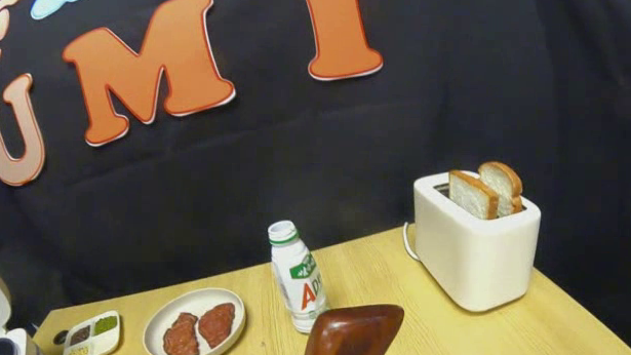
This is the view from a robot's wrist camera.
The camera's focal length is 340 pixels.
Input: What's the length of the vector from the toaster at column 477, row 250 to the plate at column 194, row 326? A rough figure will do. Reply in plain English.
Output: In the real scene, the toaster at column 477, row 250 and the plate at column 194, row 326 are separated by 48 centimeters, point to point.
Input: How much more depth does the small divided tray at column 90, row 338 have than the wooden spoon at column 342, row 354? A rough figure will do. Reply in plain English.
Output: Taking the wooden spoon at column 342, row 354 as the reference, the small divided tray at column 90, row 338 is farther away by 39 centimeters.
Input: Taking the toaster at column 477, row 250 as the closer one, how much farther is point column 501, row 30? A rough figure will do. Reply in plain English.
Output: The extra depth of point column 501, row 30 over the toaster at column 477, row 250 is 29 centimeters.
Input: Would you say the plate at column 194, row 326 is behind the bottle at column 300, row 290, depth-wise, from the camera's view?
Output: yes
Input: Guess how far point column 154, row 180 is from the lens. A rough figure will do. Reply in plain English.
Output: The depth of point column 154, row 180 is 66 centimeters.
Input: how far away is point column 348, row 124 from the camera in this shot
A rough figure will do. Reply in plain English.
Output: Point column 348, row 124 has a depth from the camera of 69 centimeters.
